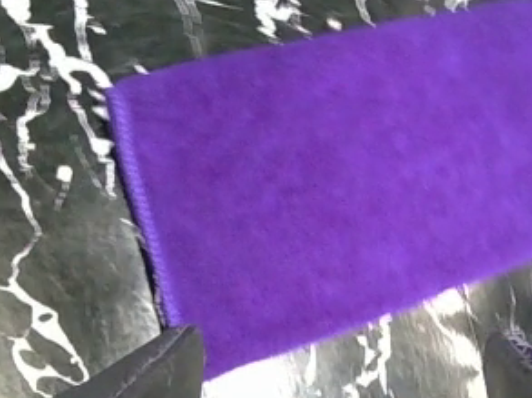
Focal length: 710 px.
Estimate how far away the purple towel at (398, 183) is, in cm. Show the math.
Real size ≈ 14.3 cm
Edges: (356, 30), (429, 295)
Size in pixels = sqrt((429 - 356)^2 + (295 - 30)^2) = 275 px
Distance from the camera = focal length * real size / size in pixels = 710 * 14.3 / 275 = 36.9 cm
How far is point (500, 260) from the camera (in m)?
0.400
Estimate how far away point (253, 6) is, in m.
0.352
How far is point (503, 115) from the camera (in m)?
0.394
